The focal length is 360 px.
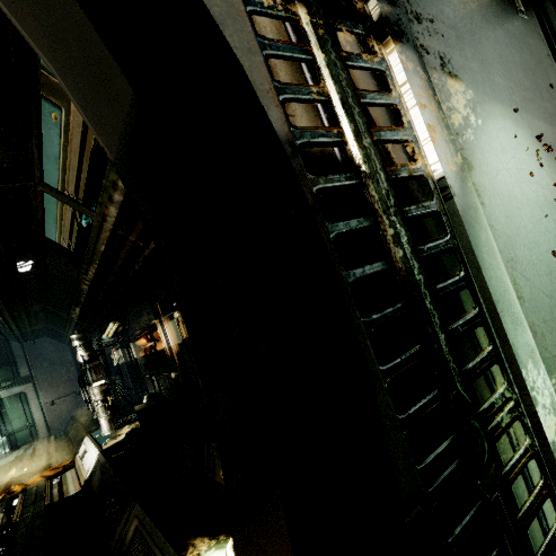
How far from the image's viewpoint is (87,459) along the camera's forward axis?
7316 mm

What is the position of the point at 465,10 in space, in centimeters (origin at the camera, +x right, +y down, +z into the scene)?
(86, -123, 171)

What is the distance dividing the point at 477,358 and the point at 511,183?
845 millimetres

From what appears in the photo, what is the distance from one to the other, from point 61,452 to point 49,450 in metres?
1.37

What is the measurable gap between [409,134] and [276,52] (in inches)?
20.1

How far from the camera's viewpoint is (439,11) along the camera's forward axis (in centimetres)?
155

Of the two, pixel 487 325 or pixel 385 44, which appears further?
pixel 385 44

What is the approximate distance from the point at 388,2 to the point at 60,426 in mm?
18314

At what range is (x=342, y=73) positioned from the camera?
1.08m

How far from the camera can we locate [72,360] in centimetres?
1592

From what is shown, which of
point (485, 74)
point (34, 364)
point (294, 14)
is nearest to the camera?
point (294, 14)

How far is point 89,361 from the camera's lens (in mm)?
7782

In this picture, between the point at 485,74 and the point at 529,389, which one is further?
the point at 485,74

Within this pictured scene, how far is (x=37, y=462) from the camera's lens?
392 inches

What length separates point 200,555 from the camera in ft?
7.93

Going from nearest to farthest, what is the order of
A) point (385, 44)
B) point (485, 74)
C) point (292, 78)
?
point (292, 78)
point (385, 44)
point (485, 74)

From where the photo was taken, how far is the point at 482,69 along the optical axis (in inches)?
64.7

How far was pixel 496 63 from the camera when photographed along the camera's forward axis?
175cm

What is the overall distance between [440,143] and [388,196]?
0.35 m

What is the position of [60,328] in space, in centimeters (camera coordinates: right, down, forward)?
(-752, 177, 1236)

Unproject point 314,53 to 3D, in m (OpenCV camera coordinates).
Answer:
(0.10, -0.63, 1.04)

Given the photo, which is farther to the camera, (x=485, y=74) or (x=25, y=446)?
(x=25, y=446)

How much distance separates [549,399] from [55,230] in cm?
819
